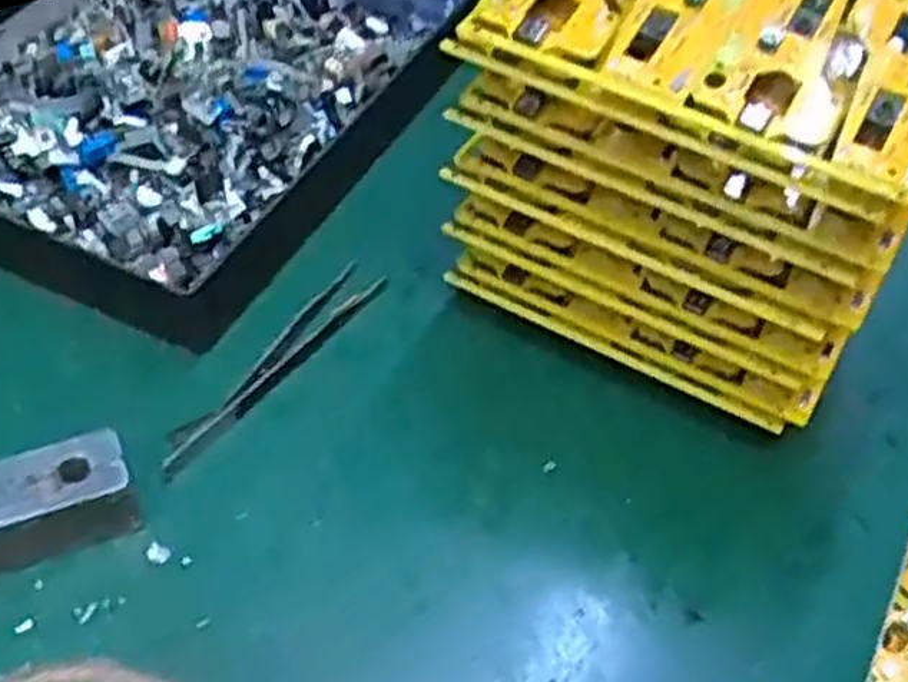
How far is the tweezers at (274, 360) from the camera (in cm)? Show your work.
Opposite edges: (163, 477), (382, 277)
Physical span across the line of sight ~ 11.0 cm
Span in pixels = sqrt((382 - 163)**2 + (477 - 277)**2) = 297 px
Focal length ~ 1080 px
Depth = focal length * physical span / span in pixels = 1080 * 11.0 / 297 = 40.0 cm
